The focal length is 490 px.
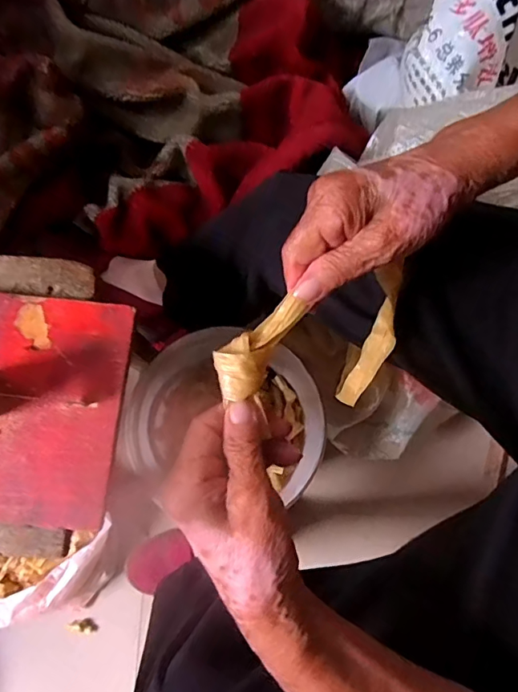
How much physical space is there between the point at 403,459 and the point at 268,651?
1.894ft

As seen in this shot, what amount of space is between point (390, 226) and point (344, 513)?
608 mm

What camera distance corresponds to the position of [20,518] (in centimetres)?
35.1

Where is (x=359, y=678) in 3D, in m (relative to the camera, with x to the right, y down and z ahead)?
(0.053, 0.175, 0.257)

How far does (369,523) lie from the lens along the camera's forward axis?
0.756 metres

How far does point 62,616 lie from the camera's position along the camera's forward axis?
732mm

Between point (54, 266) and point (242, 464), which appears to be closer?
point (242, 464)

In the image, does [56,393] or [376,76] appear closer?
[56,393]

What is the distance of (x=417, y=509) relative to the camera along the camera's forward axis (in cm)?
76.7

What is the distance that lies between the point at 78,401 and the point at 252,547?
0.189 m

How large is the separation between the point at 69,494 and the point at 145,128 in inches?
25.56

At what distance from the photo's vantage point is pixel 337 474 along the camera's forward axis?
0.781m

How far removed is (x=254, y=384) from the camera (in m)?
0.279

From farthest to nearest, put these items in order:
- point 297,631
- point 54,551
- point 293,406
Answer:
1. point 293,406
2. point 54,551
3. point 297,631

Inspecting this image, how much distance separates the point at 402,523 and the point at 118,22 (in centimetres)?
91.9

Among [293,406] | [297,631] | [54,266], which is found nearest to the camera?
[297,631]

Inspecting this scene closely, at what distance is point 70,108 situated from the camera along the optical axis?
72.0 centimetres

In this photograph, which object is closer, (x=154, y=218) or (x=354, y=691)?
(x=354, y=691)

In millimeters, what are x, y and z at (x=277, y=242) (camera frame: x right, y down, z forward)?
(15, -86, 407)

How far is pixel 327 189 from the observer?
10.11 inches

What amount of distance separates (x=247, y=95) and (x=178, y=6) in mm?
208

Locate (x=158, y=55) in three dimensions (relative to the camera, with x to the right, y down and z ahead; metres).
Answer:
(-0.164, -0.472, 0.796)

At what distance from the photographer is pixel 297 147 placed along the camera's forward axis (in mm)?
637
